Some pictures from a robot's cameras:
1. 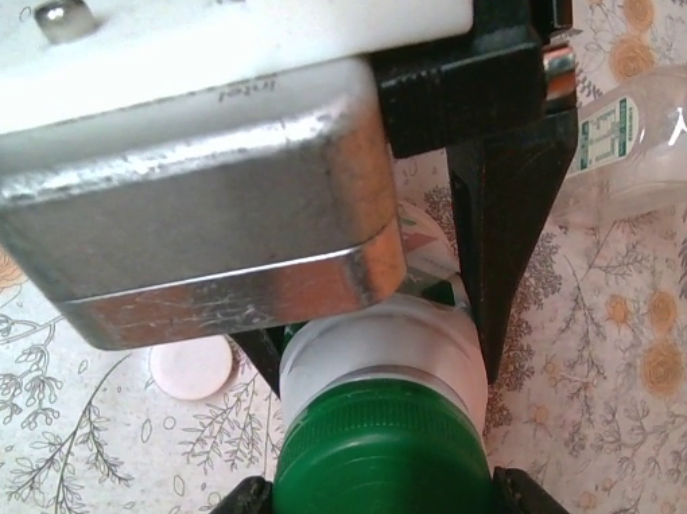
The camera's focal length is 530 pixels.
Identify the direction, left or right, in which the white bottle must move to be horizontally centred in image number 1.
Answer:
left
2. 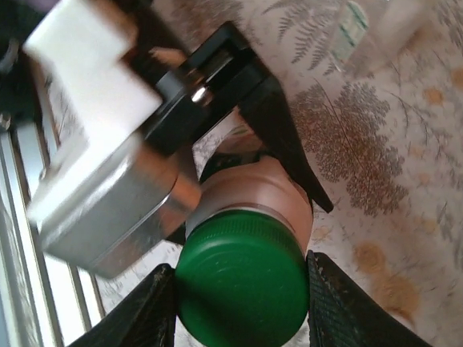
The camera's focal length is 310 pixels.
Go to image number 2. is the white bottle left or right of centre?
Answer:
right
